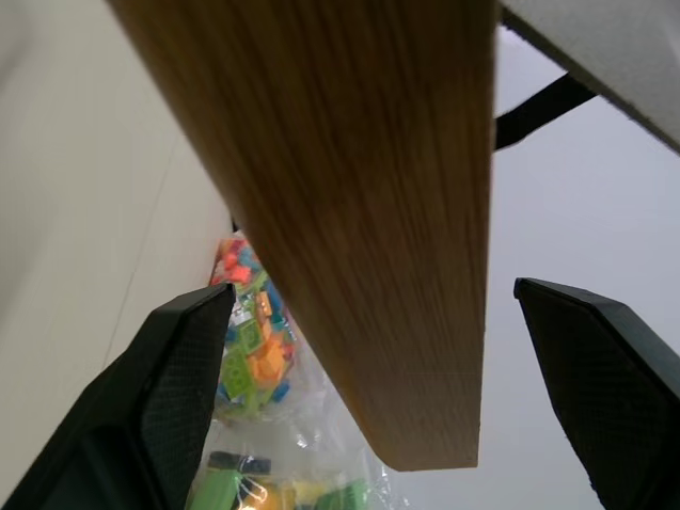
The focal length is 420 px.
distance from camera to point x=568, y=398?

I'd estimate 82 mm.

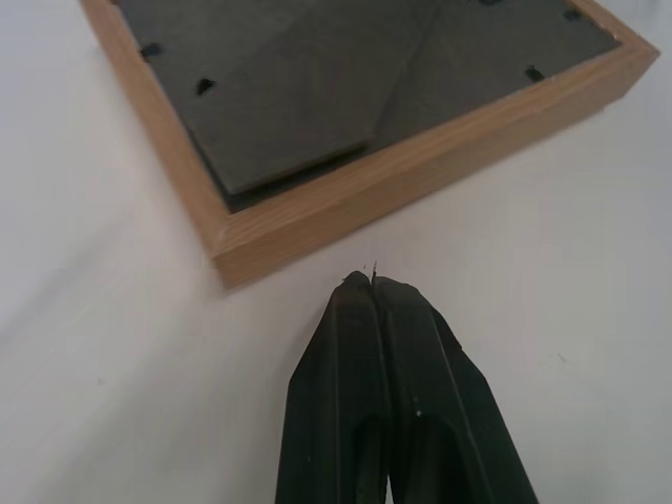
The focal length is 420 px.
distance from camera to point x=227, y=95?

I'd estimate 106 mm.

